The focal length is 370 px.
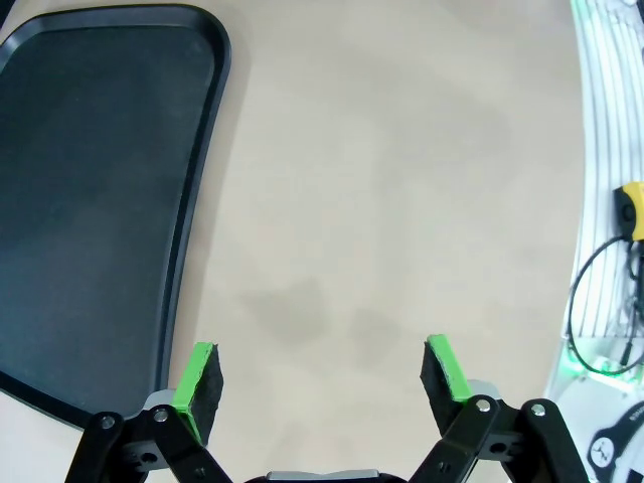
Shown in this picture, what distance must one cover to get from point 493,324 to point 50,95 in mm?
412

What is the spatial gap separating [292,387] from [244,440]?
5.9cm

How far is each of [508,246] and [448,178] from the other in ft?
0.234

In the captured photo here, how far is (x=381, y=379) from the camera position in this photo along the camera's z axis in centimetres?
25.1

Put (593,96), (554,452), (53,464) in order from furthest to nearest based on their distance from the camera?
(593,96) → (53,464) → (554,452)

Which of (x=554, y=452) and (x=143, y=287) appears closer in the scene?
(x=554, y=452)

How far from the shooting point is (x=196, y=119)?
0.785ft

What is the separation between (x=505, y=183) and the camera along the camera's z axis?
0.256 metres

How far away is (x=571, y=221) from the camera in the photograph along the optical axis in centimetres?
26.0

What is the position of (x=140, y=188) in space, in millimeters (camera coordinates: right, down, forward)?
(-130, -42, 237)

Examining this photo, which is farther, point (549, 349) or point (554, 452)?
point (549, 349)

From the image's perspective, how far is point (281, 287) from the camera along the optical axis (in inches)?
9.69

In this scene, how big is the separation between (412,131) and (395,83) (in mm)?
40

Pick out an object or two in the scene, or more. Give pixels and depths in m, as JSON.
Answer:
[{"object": "tan table", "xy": [382, 201], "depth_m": 0.250}]

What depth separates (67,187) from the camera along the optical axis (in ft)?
0.764

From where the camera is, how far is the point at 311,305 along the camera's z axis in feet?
0.812

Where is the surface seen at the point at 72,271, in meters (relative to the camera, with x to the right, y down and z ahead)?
(-0.190, 0.018, 0.234)

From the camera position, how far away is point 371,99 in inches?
9.80
